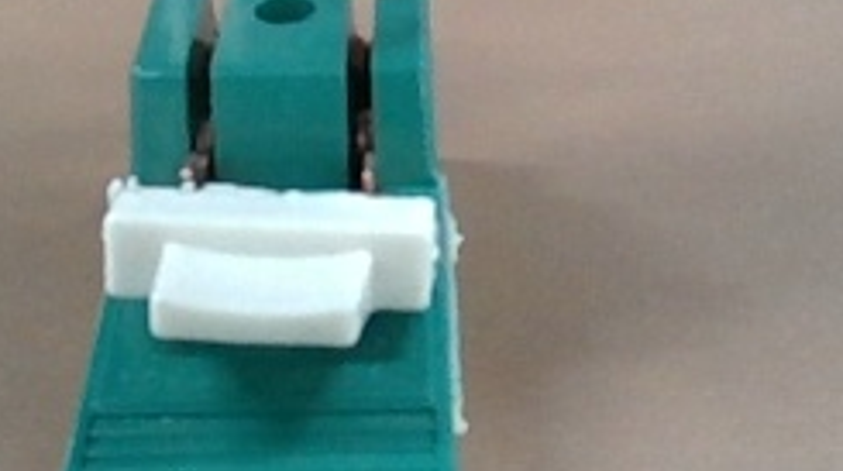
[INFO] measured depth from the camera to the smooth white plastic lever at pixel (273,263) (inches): 6.3
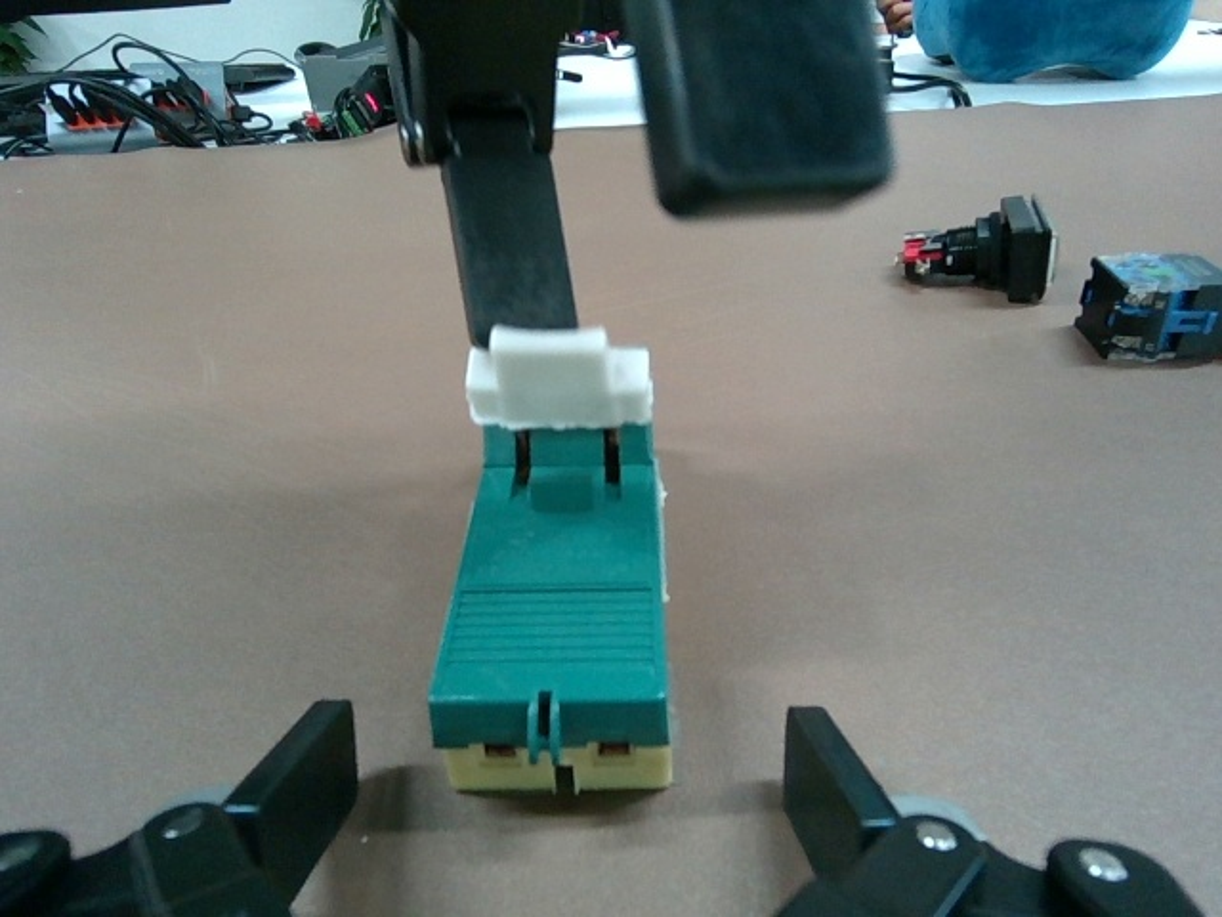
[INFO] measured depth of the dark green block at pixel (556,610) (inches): 5.7
